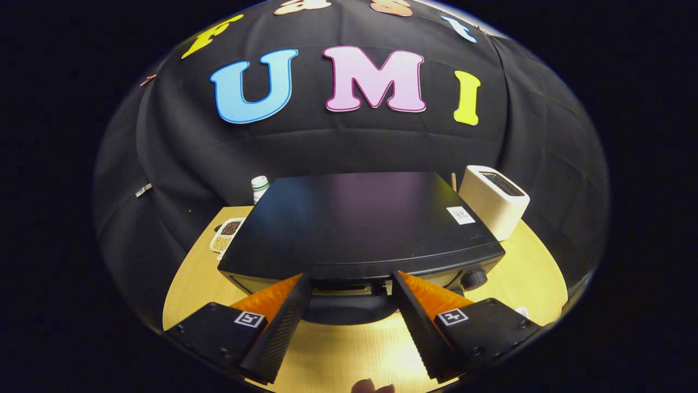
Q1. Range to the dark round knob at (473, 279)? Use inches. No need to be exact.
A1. Maybe 6 inches.

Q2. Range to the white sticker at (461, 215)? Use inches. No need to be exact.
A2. Maybe 8 inches.

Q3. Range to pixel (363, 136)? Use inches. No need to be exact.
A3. Maybe 23 inches.

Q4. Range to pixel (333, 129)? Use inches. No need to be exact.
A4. Maybe 22 inches.

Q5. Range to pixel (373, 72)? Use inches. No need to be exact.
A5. Maybe 18 inches.

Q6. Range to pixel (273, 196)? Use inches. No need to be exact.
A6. Maybe 10 inches.

